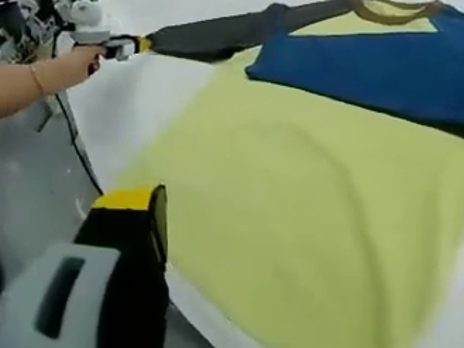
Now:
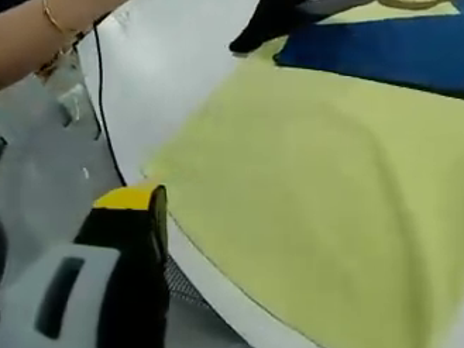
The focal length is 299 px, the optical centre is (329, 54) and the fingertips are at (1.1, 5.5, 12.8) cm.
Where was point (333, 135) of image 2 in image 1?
[302, 159]
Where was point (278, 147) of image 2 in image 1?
[248, 167]
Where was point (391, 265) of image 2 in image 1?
[357, 293]
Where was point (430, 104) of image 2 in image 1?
[401, 132]
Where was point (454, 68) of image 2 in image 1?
[427, 93]
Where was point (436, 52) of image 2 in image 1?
[410, 74]
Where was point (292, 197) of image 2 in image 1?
[261, 220]
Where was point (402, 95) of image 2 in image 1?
[373, 119]
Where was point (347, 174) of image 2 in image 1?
[315, 200]
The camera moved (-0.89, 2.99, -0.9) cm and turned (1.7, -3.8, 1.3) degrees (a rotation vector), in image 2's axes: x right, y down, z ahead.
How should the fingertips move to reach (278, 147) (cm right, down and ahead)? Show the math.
In image 1: (248, 167)
Lens distortion: too large to triangulate
Estimated depth ≈ 28.0 cm
Right of the camera ≈ -5.0 cm
Down from the camera ≈ 9.1 cm
From the fingertips = (right, down, depth) − fingertips = (-5.0, 9.1, 28.0) − (1.1, 5.5, 12.8) = (-6.1, 3.6, 15.2) cm
Between the fingers? no
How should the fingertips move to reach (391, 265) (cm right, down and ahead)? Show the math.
In image 1: (357, 293)
Lens distortion: too large to triangulate
Estimated depth ≈ 16.1 cm
Right of the camera ≈ 4.1 cm
Down from the camera ≈ 14.2 cm
From the fingertips = (right, down, depth) − fingertips = (4.1, 14.2, 16.1) − (1.1, 5.5, 12.8) = (3.0, 8.7, 3.3) cm
Between the fingers? no
